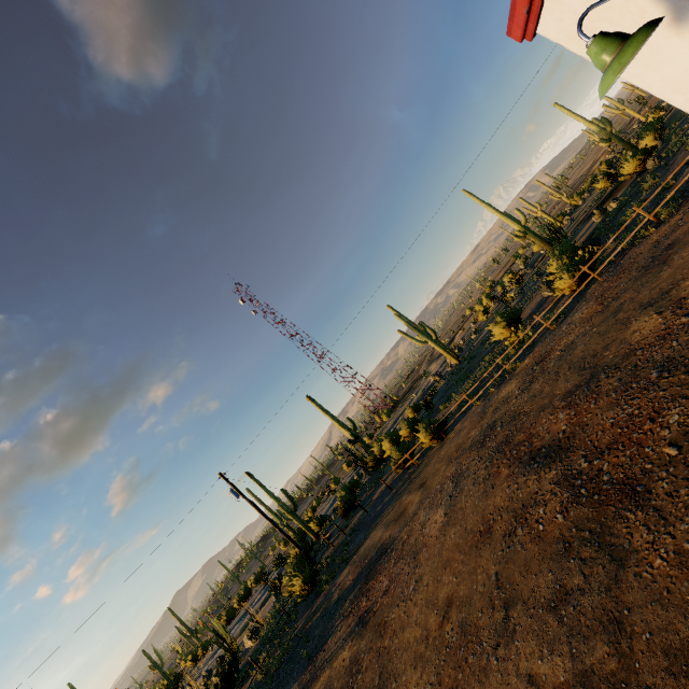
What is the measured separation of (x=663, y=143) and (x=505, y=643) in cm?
3555

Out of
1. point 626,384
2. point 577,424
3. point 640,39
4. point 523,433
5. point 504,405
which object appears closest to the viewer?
point 640,39

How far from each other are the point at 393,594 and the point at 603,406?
7.75 metres

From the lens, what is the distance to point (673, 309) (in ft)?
24.6

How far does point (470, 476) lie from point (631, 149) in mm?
37911

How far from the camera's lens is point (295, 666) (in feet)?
42.8

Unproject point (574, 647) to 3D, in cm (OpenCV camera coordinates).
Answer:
(286, 378, 429)

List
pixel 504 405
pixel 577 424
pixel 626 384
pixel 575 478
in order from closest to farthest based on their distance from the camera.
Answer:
pixel 575 478 < pixel 626 384 < pixel 577 424 < pixel 504 405

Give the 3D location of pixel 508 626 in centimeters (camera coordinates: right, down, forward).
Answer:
(259, 445, 544)

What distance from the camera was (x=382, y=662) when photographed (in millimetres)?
8047

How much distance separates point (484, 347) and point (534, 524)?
906 inches

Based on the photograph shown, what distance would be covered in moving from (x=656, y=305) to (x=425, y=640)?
9.21m

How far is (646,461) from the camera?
17.7ft

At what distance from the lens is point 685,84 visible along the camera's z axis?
2.80 m

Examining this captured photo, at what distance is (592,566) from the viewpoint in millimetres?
4871

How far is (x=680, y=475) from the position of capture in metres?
4.70

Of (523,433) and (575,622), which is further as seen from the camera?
(523,433)

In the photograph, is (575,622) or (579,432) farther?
(579,432)

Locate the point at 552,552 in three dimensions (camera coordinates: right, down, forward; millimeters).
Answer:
(3458, 3458, 5719)

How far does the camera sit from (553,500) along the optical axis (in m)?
6.57

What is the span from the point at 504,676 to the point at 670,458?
13.0 ft

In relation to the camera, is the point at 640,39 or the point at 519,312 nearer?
the point at 640,39

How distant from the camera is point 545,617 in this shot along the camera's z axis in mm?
4941
